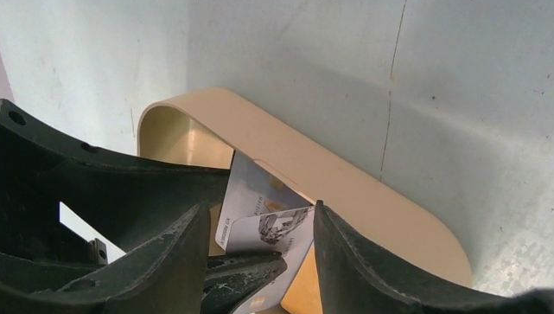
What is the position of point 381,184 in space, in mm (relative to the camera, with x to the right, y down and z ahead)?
(48, 13, 172)

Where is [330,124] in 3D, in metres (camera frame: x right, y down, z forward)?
(0.026, -0.015, 0.184)

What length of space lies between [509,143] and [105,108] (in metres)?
0.293

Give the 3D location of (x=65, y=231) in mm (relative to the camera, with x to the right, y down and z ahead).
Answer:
(-98, 34, 168)

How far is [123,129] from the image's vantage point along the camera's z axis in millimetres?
308

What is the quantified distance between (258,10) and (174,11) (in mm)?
64

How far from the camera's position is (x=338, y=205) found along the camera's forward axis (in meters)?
0.152

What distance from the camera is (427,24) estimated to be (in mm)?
142

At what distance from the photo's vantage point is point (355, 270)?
0.273 feet

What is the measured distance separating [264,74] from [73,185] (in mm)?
107

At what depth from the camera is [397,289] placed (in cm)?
6.9

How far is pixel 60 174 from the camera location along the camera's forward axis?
161 mm

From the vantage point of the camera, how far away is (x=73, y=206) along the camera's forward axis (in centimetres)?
17.4

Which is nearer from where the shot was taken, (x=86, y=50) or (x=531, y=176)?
(x=531, y=176)

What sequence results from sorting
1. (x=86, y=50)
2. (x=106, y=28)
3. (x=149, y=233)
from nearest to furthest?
(x=149, y=233) < (x=106, y=28) < (x=86, y=50)

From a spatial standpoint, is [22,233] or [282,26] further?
[282,26]

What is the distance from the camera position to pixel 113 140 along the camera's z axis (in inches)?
12.91

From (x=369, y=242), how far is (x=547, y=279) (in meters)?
0.099

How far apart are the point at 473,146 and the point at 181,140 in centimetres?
17.0

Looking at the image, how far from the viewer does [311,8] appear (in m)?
0.167

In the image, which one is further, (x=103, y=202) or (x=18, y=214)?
(x=103, y=202)

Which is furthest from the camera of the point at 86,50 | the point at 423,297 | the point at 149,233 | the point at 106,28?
the point at 86,50

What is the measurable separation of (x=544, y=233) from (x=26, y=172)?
8.35 inches
